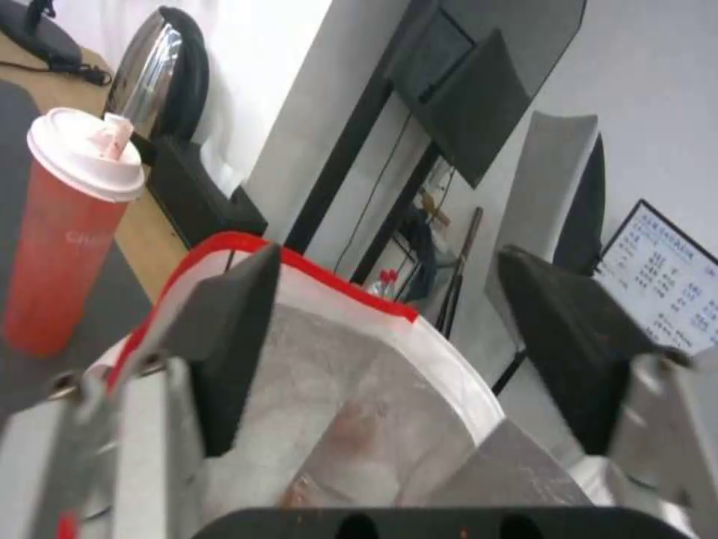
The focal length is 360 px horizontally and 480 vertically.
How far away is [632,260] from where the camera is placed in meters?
1.941

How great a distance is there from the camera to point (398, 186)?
1229mm

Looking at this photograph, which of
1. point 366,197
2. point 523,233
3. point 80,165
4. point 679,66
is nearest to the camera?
point 80,165

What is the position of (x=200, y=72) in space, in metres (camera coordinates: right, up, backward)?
(-0.316, 0.290, -0.720)

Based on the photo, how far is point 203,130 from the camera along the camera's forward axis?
0.827 meters

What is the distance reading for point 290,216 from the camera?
37.57 inches

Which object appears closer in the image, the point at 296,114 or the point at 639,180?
the point at 296,114

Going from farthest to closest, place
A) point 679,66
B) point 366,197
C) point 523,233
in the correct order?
point 679,66 → point 523,233 → point 366,197

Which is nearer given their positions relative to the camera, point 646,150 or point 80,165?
point 80,165

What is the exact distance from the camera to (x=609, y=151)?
6.818 feet

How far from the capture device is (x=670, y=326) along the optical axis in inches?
72.93

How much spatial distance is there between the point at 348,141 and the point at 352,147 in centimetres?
1.5

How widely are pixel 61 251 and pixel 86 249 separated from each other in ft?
0.063

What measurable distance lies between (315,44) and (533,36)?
2.128ft

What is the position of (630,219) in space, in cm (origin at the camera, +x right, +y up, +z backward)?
(146.5, 19.1, -195.0)

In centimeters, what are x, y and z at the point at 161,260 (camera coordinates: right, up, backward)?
(-34.8, 0.9, -63.5)

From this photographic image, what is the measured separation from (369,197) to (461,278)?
1.547 m

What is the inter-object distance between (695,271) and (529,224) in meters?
1.138

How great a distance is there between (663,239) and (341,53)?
6.512 feet

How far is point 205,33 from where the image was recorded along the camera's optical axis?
840mm

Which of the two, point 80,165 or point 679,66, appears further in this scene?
point 679,66

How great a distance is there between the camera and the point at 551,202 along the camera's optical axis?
1282 mm

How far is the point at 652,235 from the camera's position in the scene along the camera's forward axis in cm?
190.8
